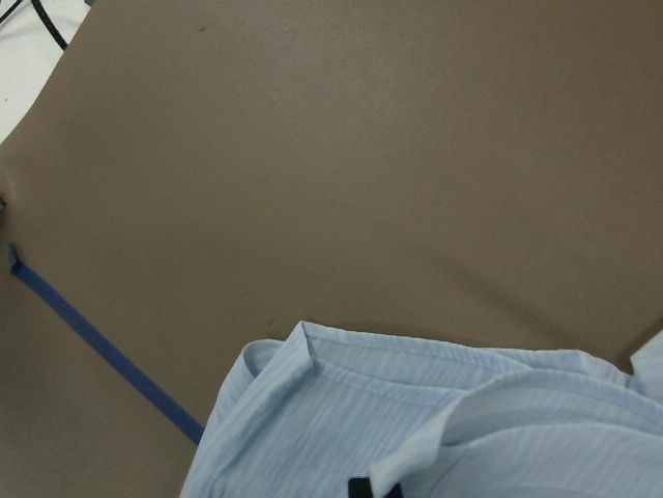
Query: is the camera less than 60 cm away from pixel (144, 360)
Reply YES or NO.
Result: YES
Query: In this picture, how far from the camera is pixel (235, 281)?
Result: about 25.7 cm
Query: How far does the camera sit from pixel (335, 317)?
Result: about 24.3 cm
Query: whats closer to the camera pixel (71, 430) or pixel (466, 158)
Result: pixel (466, 158)
Query: How far from the camera would you say pixel (338, 132) is?
Result: about 25.1 cm
